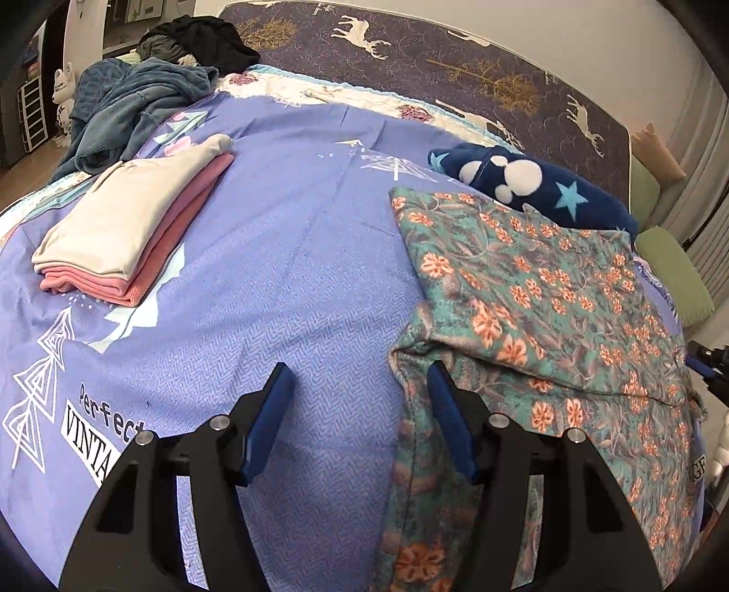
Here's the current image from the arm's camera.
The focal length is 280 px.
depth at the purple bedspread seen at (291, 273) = 16.6 centimeters
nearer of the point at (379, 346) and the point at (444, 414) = The point at (444, 414)
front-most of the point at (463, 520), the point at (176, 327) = The point at (463, 520)
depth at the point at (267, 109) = 48.5 centimeters
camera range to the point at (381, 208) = 21.7 centimeters
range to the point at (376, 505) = 8.4 centimeters
